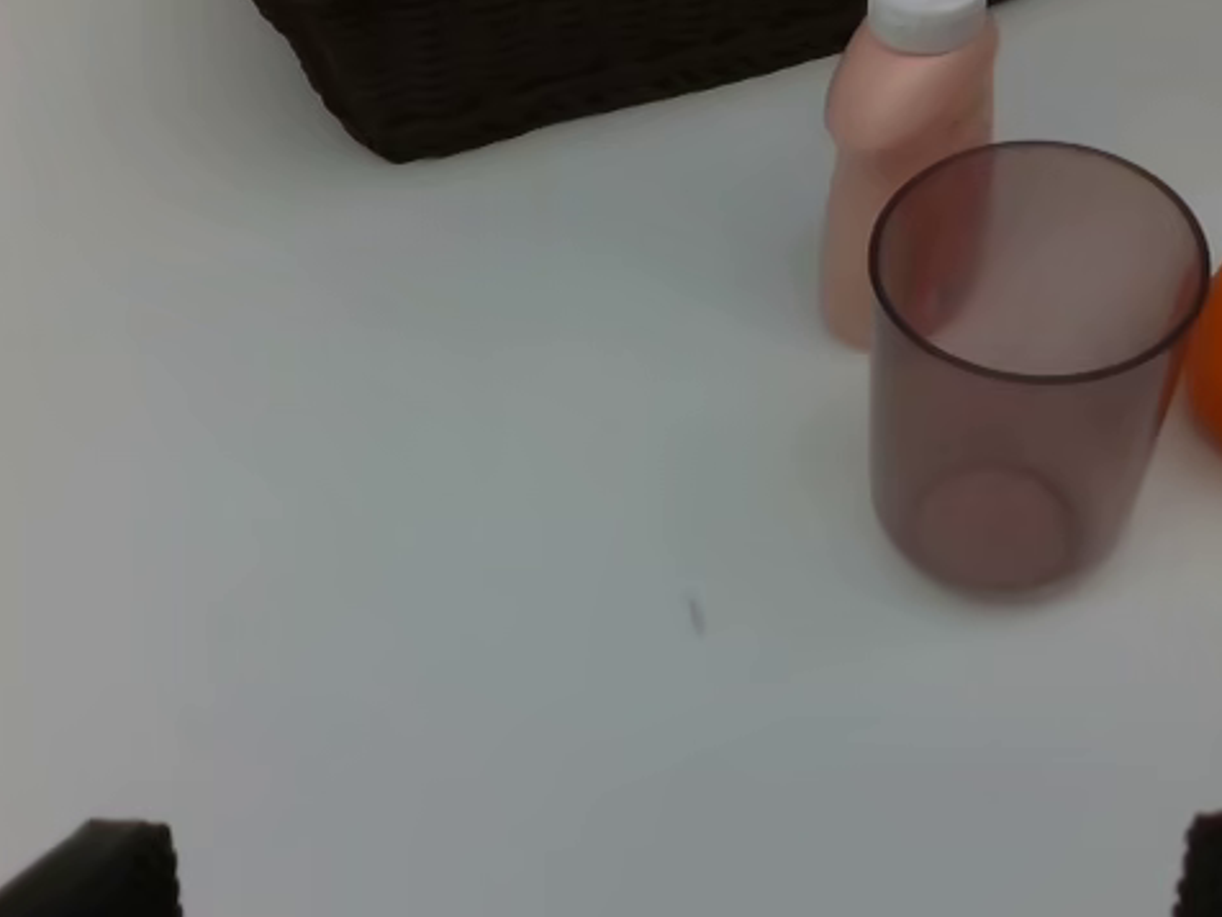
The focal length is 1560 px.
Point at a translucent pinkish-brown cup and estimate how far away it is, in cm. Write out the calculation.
Pixel: (1043, 270)
Opposite edges: (1041, 145), (1041, 586)
Size in pixels = 586 - 145 = 441 px
Physical size ≈ 10.6 cm
Depth = focal length · physical size / size in pixels = 1560 · 10.6 / 441 = 37.5 cm
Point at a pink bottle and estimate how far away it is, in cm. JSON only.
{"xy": [912, 93], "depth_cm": 38.5}
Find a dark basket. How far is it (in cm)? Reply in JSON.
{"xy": [465, 3], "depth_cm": 45.8}
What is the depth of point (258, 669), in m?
0.40
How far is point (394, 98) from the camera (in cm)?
48.2
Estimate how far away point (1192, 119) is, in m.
0.50
